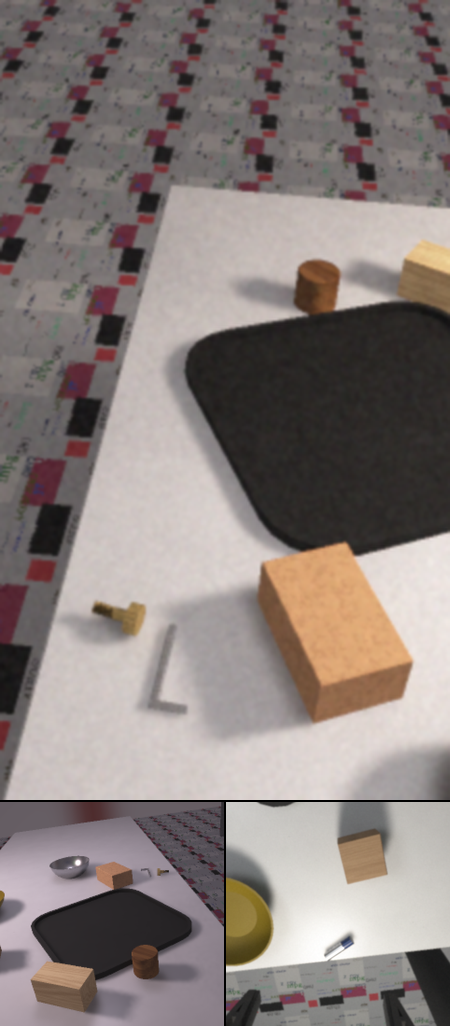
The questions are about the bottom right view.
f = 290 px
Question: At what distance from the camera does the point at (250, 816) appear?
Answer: 38.2 centimetres.

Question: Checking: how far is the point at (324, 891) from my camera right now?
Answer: 42.0 centimetres.

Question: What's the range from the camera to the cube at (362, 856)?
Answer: 35.0 centimetres.

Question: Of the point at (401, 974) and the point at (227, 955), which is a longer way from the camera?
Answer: The point at (401, 974).

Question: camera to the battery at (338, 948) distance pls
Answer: 44.0 centimetres.

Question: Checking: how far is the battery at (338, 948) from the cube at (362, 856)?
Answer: 15.4 centimetres.

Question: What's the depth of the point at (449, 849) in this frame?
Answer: 39.8 centimetres.

